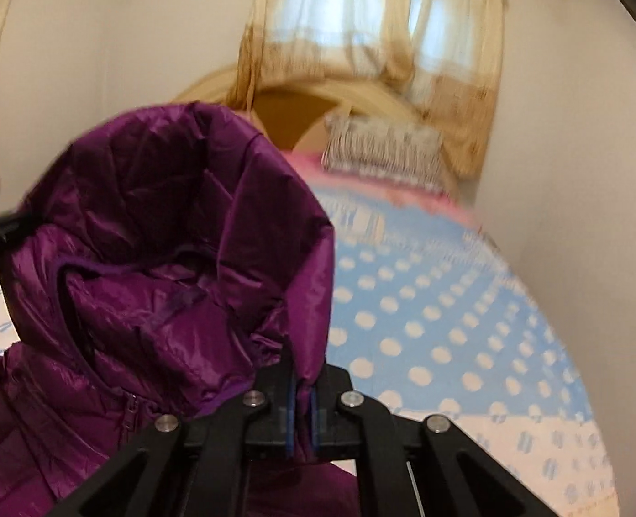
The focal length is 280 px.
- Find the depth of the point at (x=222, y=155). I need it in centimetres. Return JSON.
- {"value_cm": 10.8}
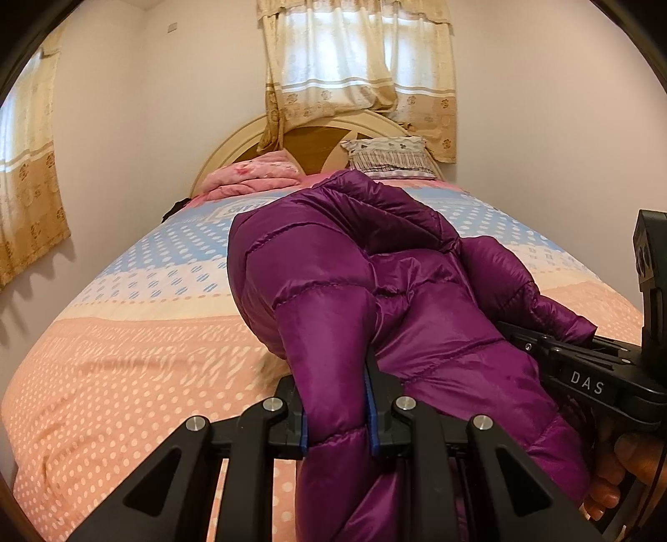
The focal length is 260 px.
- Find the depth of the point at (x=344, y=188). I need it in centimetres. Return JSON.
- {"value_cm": 18.5}
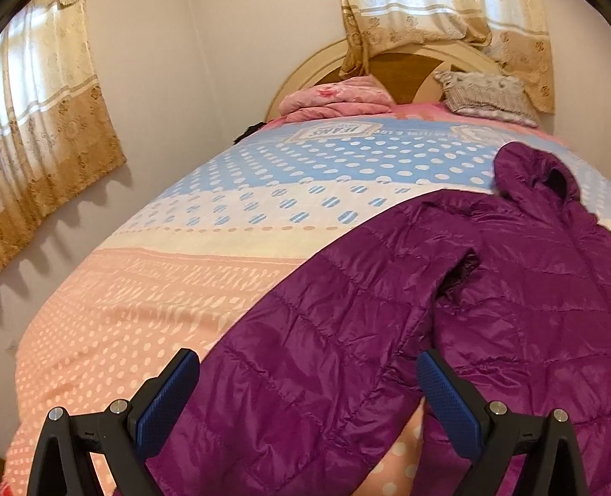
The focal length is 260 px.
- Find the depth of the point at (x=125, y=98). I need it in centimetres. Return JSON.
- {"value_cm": 111.7}
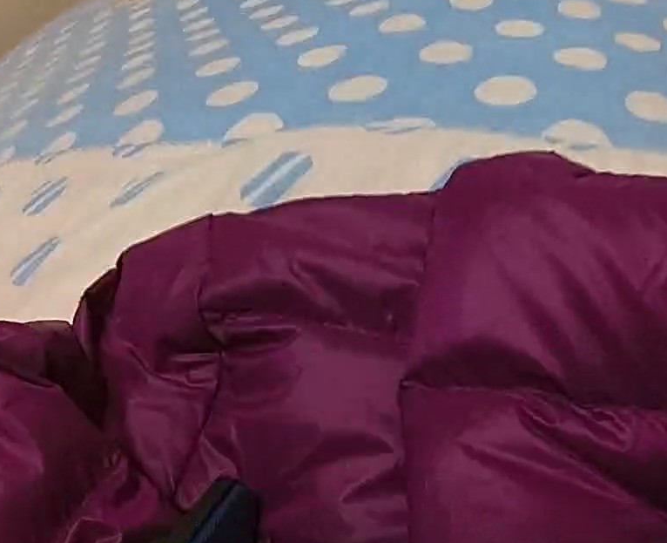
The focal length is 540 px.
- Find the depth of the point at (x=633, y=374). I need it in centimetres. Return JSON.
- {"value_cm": 8.5}
